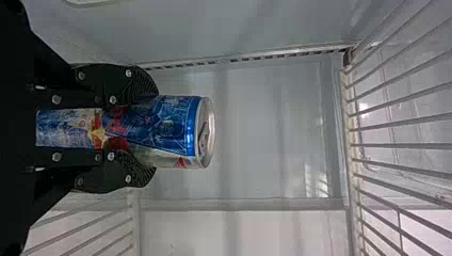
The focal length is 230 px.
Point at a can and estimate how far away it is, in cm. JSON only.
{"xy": [165, 125], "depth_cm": 15.8}
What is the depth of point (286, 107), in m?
0.305
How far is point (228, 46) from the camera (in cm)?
25.2
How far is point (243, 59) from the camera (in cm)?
28.5
